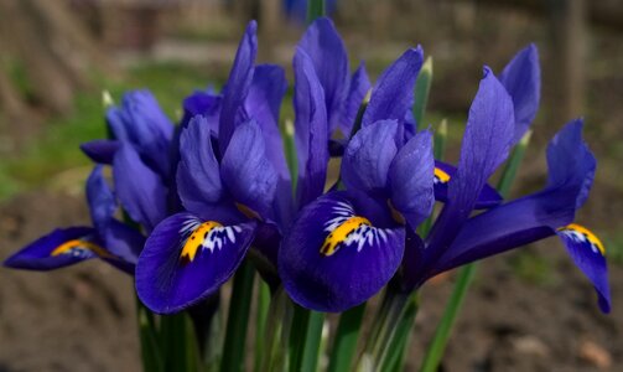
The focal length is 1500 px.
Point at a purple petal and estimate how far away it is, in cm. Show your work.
Position in the image: (477, 159)
Edge pixels: (440, 253), (502, 87)
Apparent size = √((502 - 440)² + (253 - 87)²) = 177 px
Real size ≈ 4.7 cm
Distance from the camera = focal length · real size / apparent size = 1500 · 4.7 / 177 = 39.8 cm
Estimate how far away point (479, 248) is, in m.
0.412
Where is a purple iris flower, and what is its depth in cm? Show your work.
Position in the image: (221, 189)
Edge pixels: (176, 310), (255, 25)
Apparent size = √((255 - 176)² + (310 - 25)²) = 296 px
Real size ≈ 7.7 cm
Distance from the camera = focal length · real size / apparent size = 1500 · 7.7 / 296 = 39.0 cm
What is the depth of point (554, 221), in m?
0.410
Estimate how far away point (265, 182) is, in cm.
39.2
